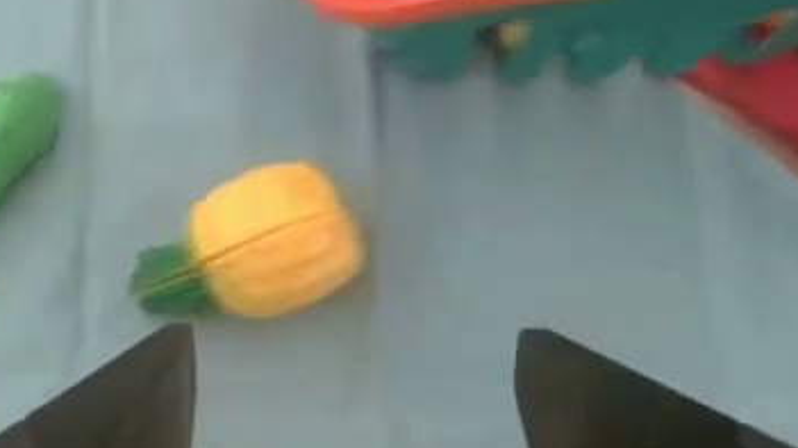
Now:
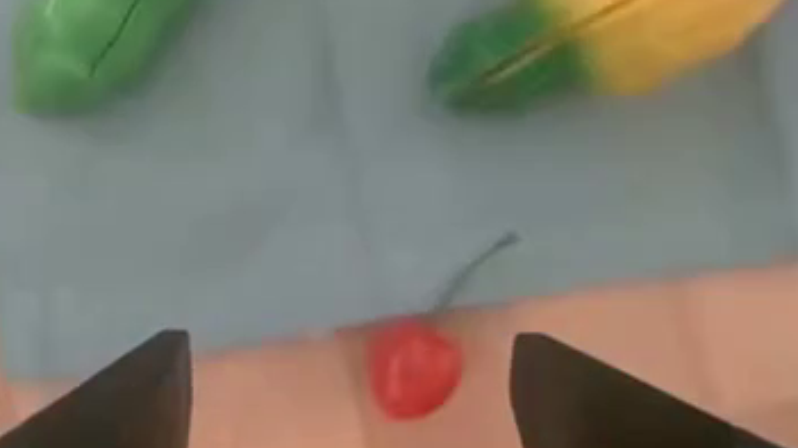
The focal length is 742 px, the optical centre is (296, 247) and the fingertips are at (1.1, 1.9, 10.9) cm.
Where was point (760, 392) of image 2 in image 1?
out of view
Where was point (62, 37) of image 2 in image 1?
out of view
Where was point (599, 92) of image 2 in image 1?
[225, 313]
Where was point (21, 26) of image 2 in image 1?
out of view
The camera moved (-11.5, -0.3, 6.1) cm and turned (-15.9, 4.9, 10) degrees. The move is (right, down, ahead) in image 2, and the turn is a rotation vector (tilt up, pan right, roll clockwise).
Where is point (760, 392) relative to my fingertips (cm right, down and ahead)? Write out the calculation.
Same point in image 1: out of view, so can't triangulate
Depth by eye ~ 19.6 cm
Right of the camera ~ 12.4 cm
Down from the camera ~ 3.9 cm
From the fingertips = (right, down, depth) - fingertips = (12.4, 3.9, 19.6) - (1.1, 1.9, 10.9) = (11.3, 2.0, 8.7) cm
Between the fingers? no
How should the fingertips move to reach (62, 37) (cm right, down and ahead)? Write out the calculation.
Same point in image 1: out of view, so can't triangulate
Depth by eye ~ 17.5 cm
Right of the camera = (x - centre x) * depth / focal length = (62 - 296) * 17.5 / 742 = -5.5 cm
Down from the camera = (y - centre y) * depth / focal length = (37 - 247) * 17.5 / 742 = -5.0 cm
From the fingertips = (right, down, depth) - fingertips = (-5.5, -5.0, 17.5) - (1.1, 1.9, 10.9) = (-6.6, -6.9, 6.6) cm
Between the fingers? no
